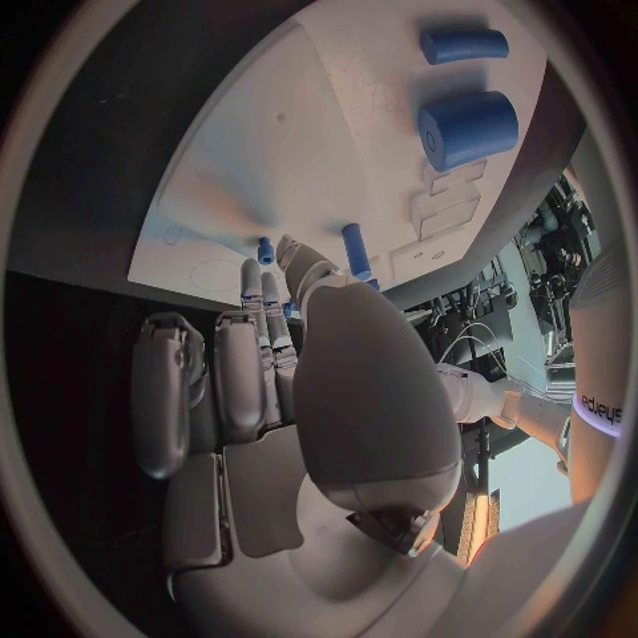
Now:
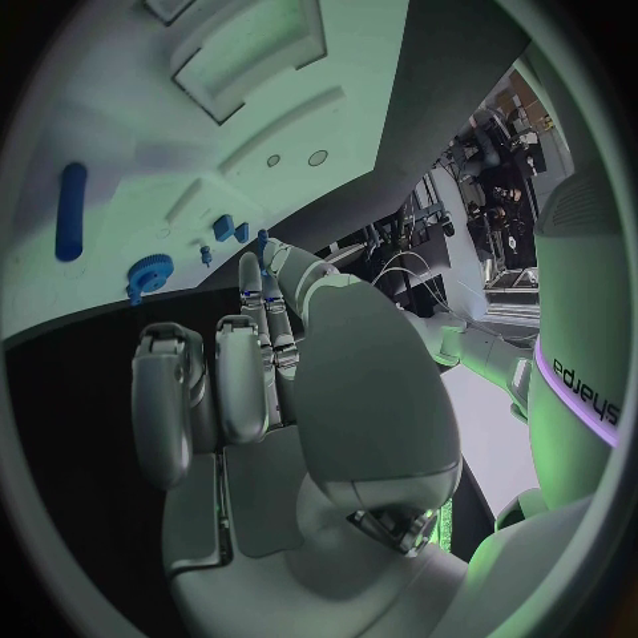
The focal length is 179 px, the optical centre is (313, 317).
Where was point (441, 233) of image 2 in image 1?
[505, 304]
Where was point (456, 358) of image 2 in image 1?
[514, 421]
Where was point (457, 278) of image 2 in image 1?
[519, 353]
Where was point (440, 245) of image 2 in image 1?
[503, 317]
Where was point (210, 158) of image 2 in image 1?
[392, 245]
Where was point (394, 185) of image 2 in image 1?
[471, 266]
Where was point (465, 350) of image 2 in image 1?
[522, 413]
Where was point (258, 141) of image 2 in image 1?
[418, 243]
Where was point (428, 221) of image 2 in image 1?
[492, 292]
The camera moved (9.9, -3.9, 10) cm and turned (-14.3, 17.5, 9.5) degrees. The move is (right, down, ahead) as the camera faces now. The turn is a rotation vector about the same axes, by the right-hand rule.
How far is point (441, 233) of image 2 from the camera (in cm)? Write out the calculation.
In image 1: (505, 304)
Lens distortion: too large to triangulate
Estimated depth: about 126.0 cm
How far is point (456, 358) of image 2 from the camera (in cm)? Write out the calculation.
In image 1: (514, 421)
Lens distortion: too large to triangulate
Estimated depth: about 39.7 cm
